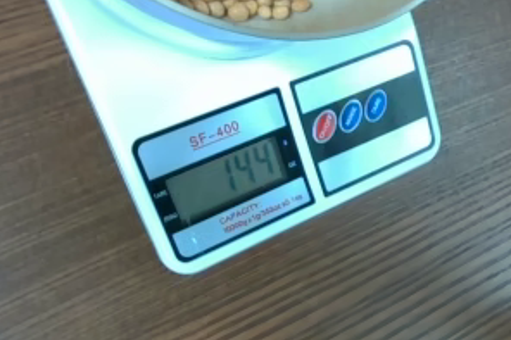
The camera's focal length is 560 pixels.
<question>Give your best guess for how wide the display @ [211, 187] is. (in cm)</question>
<answer>2.1</answer>
